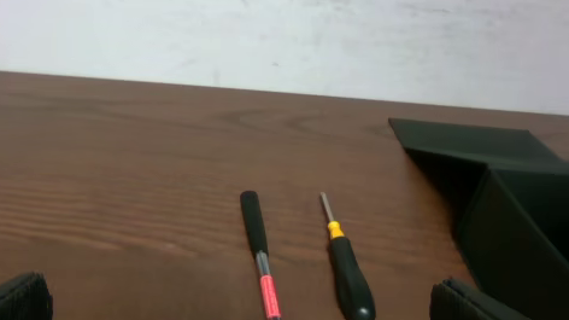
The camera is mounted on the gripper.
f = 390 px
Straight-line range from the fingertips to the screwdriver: 210 millimetres.
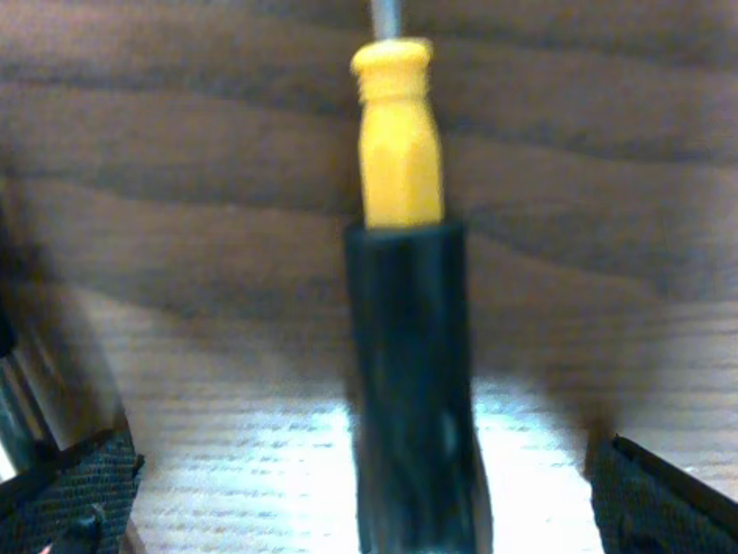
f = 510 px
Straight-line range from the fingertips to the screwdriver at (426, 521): 20 millimetres.
